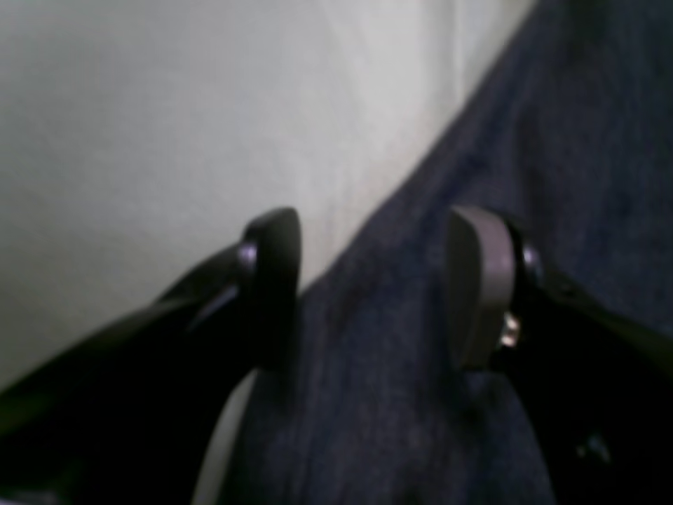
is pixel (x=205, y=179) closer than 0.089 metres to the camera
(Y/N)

N

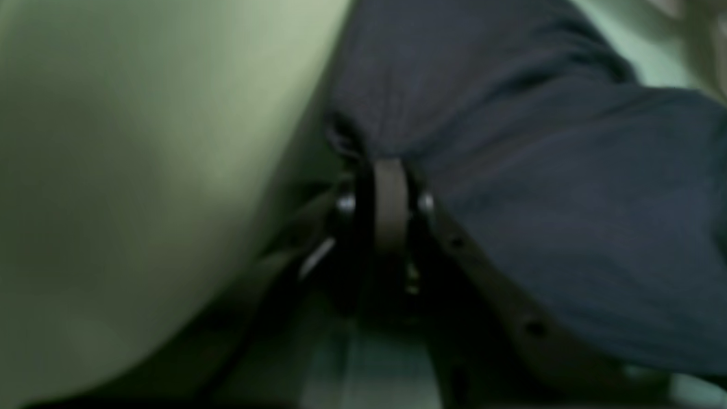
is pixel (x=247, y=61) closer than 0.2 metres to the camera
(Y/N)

N

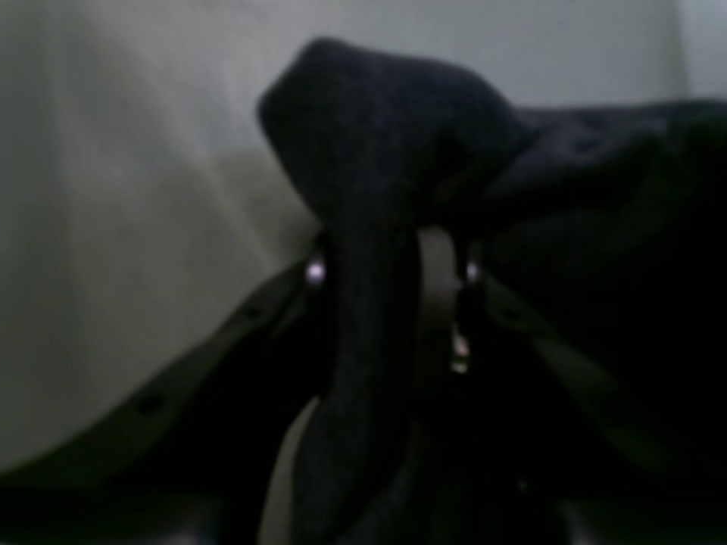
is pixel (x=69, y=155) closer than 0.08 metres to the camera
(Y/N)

N

